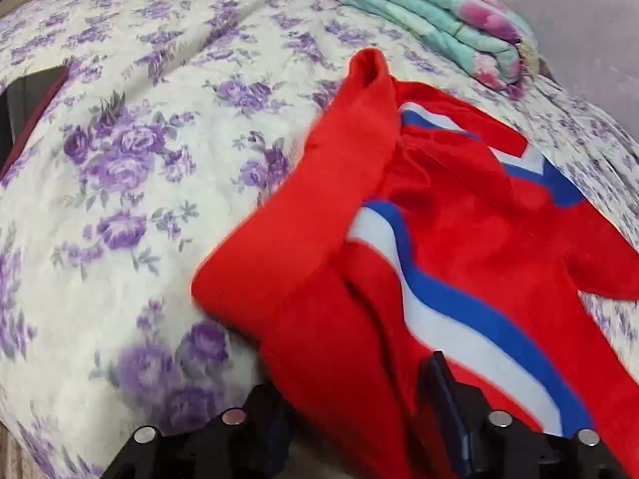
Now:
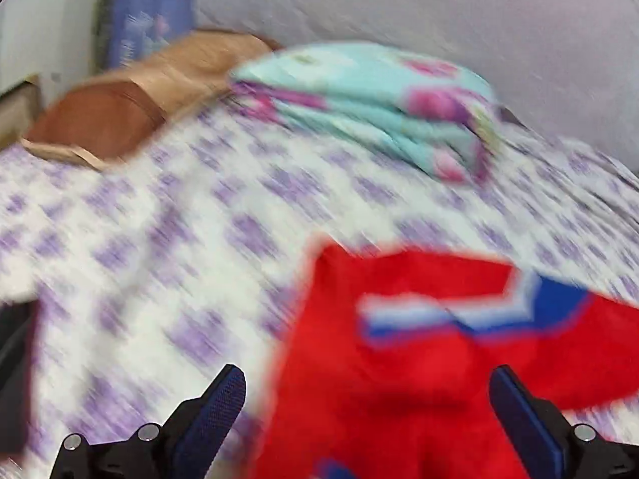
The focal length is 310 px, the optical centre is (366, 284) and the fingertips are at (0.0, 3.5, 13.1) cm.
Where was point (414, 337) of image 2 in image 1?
[450, 132]
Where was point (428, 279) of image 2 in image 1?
[463, 117]
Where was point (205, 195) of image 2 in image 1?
[262, 16]
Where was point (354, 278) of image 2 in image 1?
[399, 91]
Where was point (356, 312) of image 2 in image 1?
[399, 110]
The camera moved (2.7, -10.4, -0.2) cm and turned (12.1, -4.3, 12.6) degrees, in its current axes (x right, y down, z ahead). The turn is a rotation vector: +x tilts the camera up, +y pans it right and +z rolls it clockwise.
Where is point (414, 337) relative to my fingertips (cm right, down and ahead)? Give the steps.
In image 1: (450, 132)
Lens distortion: too large to triangulate
Depth ≈ 21.3 cm
Right of the camera = (x − centre x) × depth / focal length = (414 − 366) × 21.3 / 310 = 3.3 cm
Down from the camera = (y − centre y) × depth / focal length = (337 − 284) × 21.3 / 310 = 3.6 cm
Offset = (right, down, depth) − fingertips = (3.3, 3.6, 21.3) − (0.0, 3.5, 13.1) = (3.3, 0.1, 8.2) cm
Would the fingertips close on that exact spot? no
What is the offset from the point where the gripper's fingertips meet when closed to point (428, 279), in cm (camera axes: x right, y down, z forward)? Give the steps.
In image 1: (463, 117)
Lens distortion: too large to triangulate
Depth ≈ 26.3 cm
Right of the camera = (x − centre x) × depth / focal length = (428 − 366) × 26.3 / 310 = 5.3 cm
Down from the camera = (y − centre y) × depth / focal length = (279 − 284) × 26.3 / 310 = -0.4 cm
Offset = (right, down, depth) − fingertips = (5.3, -0.4, 26.3) − (0.0, 3.5, 13.1) = (5.3, -3.9, 13.2) cm
Would the fingertips close on that exact spot? no
